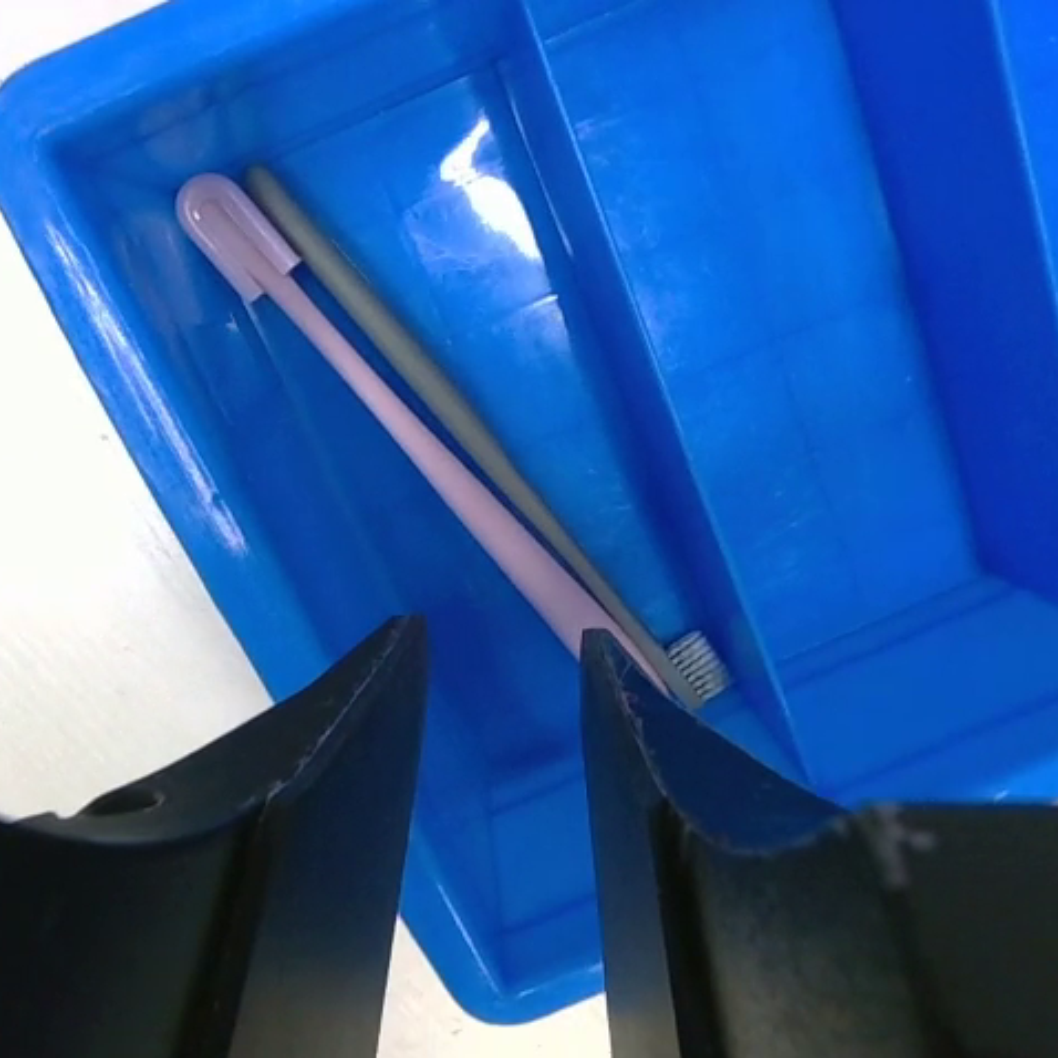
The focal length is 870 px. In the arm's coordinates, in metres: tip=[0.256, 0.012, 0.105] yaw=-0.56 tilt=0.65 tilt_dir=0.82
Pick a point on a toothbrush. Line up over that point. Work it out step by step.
Toothbrush: pixel (220, 220)
Spot straight below the gripper: (472, 534)
Offset right in the picture ≈ -0.055 m
Offset up in the picture ≈ 0.074 m
Picture right, in the arm's axes = (cos(yaw), sin(yaw)) = (cos(-0.56), sin(-0.56)) = (0.847, -0.531)
Picture up, in the arm's axes = (-sin(yaw), cos(yaw)) = (0.531, 0.847)
Move = offset right × picture right + offset up × picture up = -0.055 × (0.847, -0.531) + 0.074 × (0.531, 0.847) = (-0.007, 0.092) m
Target = tip + move = (0.256, 0.012) + (-0.007, 0.092) = (0.249, 0.104) m
Length of the move = √((-0.007)² + 0.092²) = 0.092 m
Lined up to begin with (within 0.02 m)? 0.092 ≥ 0.02, so no
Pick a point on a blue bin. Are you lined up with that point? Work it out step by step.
Blue bin: pixel (839, 299)
Spot straight below the gripper: (472, 534)
Offset right in the picture ≈ 0.098 m
Offset up in the picture ≈ 0.059 m
Picture right, in the arm's axes = (cos(yaw), sin(yaw)) = (cos(-0.56), sin(-0.56)) = (0.847, -0.531)
Picture up, in the arm's axes = (-sin(yaw), cos(yaw)) = (0.531, 0.847)
Move = offset right × picture right + offset up × picture up = 0.098 × (0.847, -0.531) + 0.059 × (0.531, 0.847) = (0.114, -0.002) m
Target = tip + move = (0.256, 0.012) + (0.114, -0.002) = (0.370, 0.010) m
Length of the move = √(0.114² + (-0.002)²) = 0.114 m
Lined up (within 0.02 m)? 0.114 ≥ 0.02, so no
